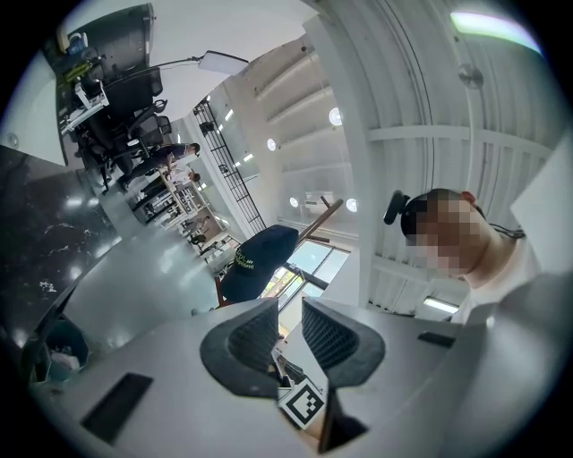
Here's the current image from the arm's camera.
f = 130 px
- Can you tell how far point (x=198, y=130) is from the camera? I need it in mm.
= 4480
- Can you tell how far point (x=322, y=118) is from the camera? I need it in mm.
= 4248
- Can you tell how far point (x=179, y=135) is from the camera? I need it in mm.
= 5125
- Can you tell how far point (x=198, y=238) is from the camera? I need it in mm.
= 6319
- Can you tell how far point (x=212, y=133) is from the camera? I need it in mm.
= 5340
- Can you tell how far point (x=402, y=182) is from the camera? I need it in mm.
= 1285
